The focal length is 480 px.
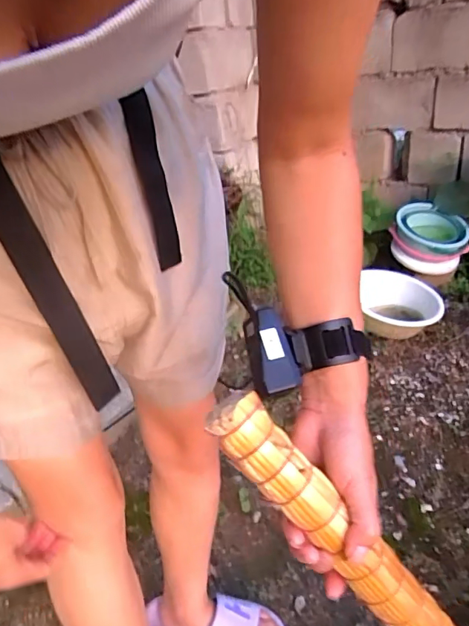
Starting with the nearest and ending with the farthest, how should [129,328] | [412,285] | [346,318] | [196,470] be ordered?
[346,318] → [129,328] → [196,470] → [412,285]

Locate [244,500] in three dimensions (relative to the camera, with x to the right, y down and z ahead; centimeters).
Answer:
(2.2, 42.6, 105.5)

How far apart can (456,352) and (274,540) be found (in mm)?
895

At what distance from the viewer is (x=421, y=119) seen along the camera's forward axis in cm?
197.1

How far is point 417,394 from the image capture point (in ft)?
4.42

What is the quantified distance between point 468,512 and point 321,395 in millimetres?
836

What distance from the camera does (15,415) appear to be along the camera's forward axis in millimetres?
485

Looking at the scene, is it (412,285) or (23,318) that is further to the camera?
(412,285)

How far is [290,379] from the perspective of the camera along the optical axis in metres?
0.37

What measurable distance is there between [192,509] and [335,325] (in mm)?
441

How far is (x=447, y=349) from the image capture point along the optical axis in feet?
4.99

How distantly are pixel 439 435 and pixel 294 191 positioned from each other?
1.03 metres

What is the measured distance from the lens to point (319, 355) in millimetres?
378

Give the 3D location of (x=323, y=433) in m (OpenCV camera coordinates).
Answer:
(0.071, 0.096, 0.371)

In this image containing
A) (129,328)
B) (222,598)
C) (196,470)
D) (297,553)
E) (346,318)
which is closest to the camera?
(297,553)

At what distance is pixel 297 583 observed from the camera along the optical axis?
88.8 centimetres

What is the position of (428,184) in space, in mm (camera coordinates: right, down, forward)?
(808, -529, 1997)

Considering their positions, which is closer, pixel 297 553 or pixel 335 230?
pixel 297 553

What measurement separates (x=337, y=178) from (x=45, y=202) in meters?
0.25

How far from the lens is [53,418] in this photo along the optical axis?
0.50 metres

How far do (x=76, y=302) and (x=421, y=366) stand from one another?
1247 millimetres

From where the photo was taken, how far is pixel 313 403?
0.38 metres

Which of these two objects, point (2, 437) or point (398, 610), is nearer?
point (398, 610)
